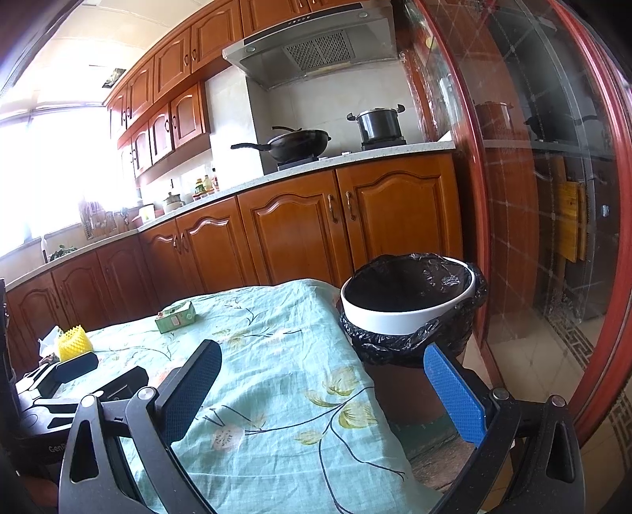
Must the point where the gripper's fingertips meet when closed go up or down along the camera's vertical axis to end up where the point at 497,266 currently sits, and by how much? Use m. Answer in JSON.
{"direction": "up", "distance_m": 0.053}

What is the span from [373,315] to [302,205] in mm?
750

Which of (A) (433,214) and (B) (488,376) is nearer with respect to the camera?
(B) (488,376)

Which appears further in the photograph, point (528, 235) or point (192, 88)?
point (192, 88)

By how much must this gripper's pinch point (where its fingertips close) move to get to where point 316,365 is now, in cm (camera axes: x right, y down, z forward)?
(-0.6, 6.4, 11.7)

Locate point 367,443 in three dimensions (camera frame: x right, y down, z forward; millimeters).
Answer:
(33, 124, 142)

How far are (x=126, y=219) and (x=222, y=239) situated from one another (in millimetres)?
1170

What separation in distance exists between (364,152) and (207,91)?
1.229 meters

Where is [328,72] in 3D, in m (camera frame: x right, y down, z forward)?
(0.049, -1.243, 1.147)

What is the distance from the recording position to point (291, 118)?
132.7cm

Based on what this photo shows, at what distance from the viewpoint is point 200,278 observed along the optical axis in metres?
1.234

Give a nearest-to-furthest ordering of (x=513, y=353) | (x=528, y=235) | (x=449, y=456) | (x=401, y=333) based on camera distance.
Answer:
1. (x=401, y=333)
2. (x=449, y=456)
3. (x=528, y=235)
4. (x=513, y=353)

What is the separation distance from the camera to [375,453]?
13.2cm

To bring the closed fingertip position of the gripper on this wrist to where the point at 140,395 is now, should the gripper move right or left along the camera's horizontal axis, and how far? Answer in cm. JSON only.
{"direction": "left", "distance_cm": 6.4}

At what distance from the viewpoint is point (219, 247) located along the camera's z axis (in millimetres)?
1127

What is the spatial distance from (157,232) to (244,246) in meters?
0.671

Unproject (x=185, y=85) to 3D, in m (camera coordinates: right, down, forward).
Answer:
(-0.890, -1.218, 1.050)

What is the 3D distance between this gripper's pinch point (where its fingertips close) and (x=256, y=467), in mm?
124

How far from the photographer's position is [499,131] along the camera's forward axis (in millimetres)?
411

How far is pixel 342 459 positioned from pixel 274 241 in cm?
96.0

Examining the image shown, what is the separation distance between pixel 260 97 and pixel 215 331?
1459mm

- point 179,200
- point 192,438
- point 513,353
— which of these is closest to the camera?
point 192,438

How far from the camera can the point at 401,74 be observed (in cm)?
105.2

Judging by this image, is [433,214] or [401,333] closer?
[401,333]

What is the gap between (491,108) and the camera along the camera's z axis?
413 millimetres

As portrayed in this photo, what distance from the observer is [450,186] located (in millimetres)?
763

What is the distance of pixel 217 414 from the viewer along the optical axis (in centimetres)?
18.5
